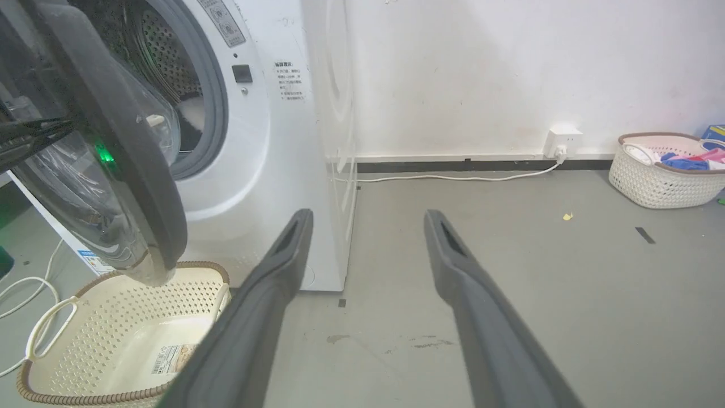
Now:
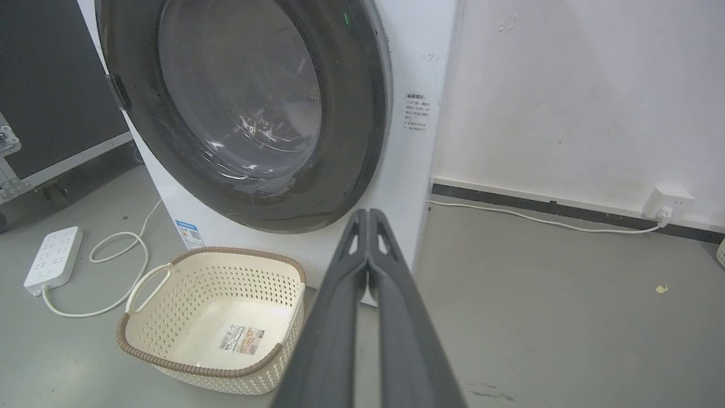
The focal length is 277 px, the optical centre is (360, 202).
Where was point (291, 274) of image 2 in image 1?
[215, 278]
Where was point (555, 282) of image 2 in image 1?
[478, 230]
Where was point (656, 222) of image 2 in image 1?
[555, 160]
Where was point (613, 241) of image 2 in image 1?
[523, 185]
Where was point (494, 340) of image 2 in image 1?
[430, 295]
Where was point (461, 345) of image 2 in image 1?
[401, 307]
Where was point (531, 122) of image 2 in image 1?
[432, 88]
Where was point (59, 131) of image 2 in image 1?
out of view
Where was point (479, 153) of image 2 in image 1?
[393, 125]
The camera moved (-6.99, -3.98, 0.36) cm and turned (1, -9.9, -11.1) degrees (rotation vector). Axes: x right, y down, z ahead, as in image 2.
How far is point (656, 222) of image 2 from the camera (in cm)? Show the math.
Match in image 1: (555, 160)
Lens distortion: too large to triangulate
Estimated depth ≈ 80.4 cm
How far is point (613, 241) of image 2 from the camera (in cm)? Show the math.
Match in image 1: (523, 185)
Lens distortion: too large to triangulate
Estimated depth ≈ 81.2 cm
